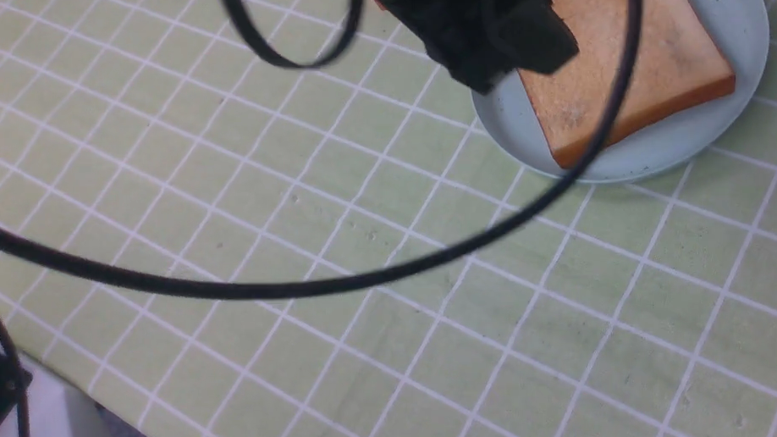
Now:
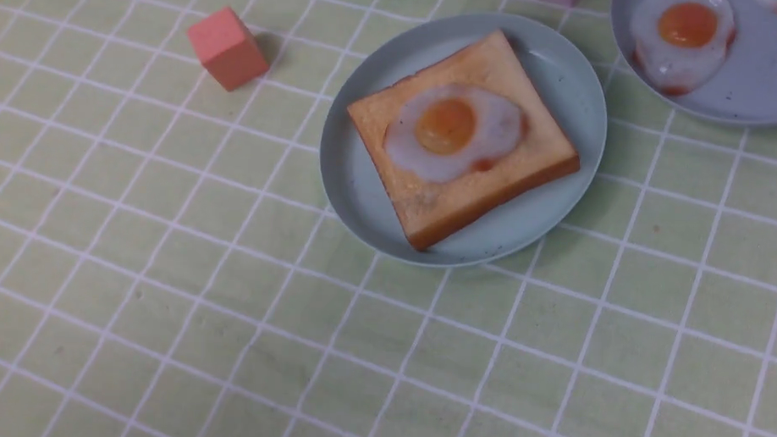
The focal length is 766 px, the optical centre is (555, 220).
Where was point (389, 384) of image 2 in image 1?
[529, 296]
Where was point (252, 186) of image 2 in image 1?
[403, 101]
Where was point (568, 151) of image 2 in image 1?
[723, 71]
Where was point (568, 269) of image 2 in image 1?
[718, 193]
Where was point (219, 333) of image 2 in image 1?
[367, 237]
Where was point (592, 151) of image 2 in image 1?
[749, 72]
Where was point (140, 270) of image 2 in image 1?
[296, 176]
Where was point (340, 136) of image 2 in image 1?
hidden
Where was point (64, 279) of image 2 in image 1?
[227, 180]
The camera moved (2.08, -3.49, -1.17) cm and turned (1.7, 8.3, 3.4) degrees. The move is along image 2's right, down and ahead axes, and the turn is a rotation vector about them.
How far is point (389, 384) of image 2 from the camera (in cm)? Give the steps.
In image 1: (529, 296)
Lens distortion: small
With the camera's turn undone = (529, 296) rotated by (-1.7, -8.3, -3.4) degrees = (422, 325)
Parallax in y = 325 - 384 = -59 px
Pixels from centre = 325 - 220 = 105 px
Depth = (focal length * move down - pixels from centre * move ahead) / parallax = (766 * (-3.49) - 105 * (-1.17)) / (-59) = (-2673.34 - (-122.85)) / (-59) = -2550.49 / (-59) = 43.2 cm
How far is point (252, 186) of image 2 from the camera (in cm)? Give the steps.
In image 1: (403, 101)
Lens distortion: small
With the camera's turn undone = (403, 101) rotated by (-1.7, -8.3, -3.4) degrees = (278, 133)
Parallax in y = 133 - 186 = -53 px
Pixels from centre = 133 - 220 = -87 px
Depth = (focal length * move down - pixels from centre * move ahead) / parallax = (766 * (-3.49) - (-87) * (-1.17)) / (-53) = (-2673.34 - 101.79) / (-53) = -2775.13 / (-53) = 52.4 cm
